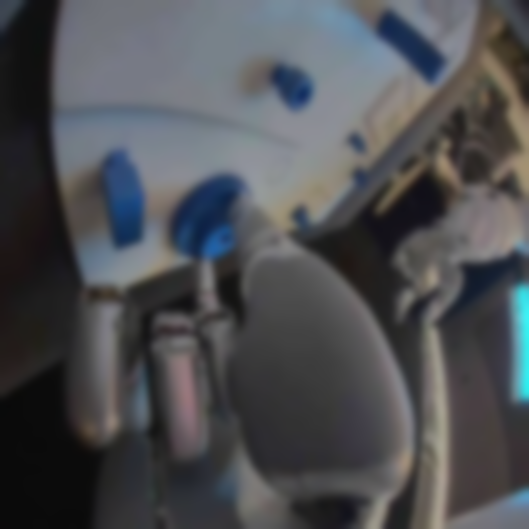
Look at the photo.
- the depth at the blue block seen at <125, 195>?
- 5.0 cm
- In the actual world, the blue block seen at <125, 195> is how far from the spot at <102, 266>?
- 7.0 cm
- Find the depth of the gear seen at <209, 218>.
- 11.1 cm
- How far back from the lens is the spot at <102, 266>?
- 9.1 cm
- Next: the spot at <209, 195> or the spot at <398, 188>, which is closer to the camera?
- The spot at <209, 195>
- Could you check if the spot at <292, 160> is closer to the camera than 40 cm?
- Yes
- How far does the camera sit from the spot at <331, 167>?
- 20.8 cm
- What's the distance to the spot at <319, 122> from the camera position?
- 12.4 cm
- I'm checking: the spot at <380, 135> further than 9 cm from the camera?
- Yes
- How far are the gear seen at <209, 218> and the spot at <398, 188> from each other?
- 168.8 cm
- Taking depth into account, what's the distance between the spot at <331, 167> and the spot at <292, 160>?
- 8.4 cm
